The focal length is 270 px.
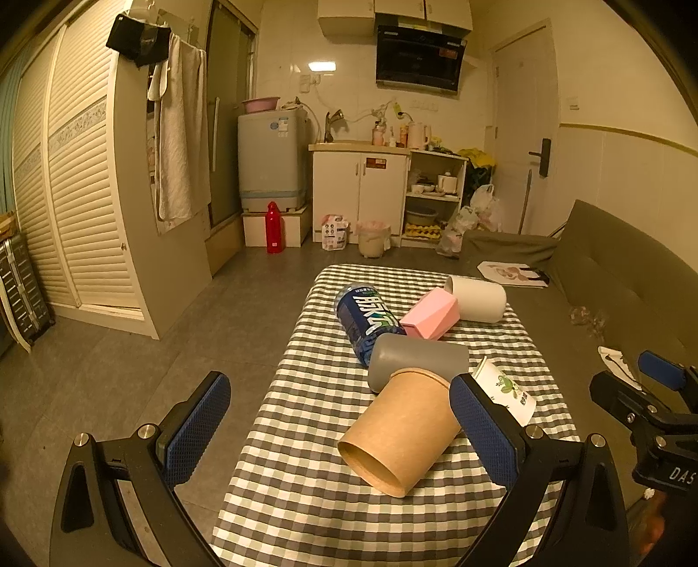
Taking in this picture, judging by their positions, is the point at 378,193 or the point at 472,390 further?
the point at 378,193

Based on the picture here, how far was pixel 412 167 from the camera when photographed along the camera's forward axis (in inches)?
78.42

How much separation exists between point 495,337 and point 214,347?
106.1 centimetres

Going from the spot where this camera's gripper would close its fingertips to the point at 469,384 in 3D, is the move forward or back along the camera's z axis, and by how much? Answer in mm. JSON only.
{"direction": "back", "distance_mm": 38}

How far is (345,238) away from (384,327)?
71.10 inches

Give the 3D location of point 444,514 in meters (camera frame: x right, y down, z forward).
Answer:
(0.093, 0.190, 0.164)

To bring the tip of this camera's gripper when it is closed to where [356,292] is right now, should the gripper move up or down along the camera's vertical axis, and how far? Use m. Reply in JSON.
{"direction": "up", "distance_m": 0.043}

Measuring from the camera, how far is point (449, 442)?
0.193 metres

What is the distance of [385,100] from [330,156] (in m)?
0.807

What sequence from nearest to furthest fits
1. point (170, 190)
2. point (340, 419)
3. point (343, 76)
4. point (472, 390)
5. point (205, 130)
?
point (472, 390) → point (340, 419) → point (170, 190) → point (205, 130) → point (343, 76)

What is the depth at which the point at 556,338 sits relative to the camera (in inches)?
26.42

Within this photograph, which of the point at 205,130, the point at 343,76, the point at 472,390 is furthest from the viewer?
the point at 343,76

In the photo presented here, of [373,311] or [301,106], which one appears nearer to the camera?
[373,311]

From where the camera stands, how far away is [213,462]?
24.95 inches

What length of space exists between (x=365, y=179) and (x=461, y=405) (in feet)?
6.613

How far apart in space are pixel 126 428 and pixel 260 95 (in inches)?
103.03

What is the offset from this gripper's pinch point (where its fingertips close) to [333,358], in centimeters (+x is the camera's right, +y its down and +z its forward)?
(-0.7, 4.4, 21.4)

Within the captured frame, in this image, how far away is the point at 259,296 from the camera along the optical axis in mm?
1439

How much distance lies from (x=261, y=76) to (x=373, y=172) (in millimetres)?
1464

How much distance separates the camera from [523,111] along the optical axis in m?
1.240

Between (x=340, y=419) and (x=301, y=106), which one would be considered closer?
(x=340, y=419)

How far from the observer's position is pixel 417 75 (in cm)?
159.8

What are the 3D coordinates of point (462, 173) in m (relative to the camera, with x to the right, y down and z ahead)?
(1.009, -1.016, 1.856)

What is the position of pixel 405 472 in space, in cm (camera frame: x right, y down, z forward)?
(4.8, 12.4, 15.9)

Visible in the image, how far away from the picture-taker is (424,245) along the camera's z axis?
210.8 cm

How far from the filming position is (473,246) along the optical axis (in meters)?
1.135

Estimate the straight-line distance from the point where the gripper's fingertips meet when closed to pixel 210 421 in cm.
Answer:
6.8
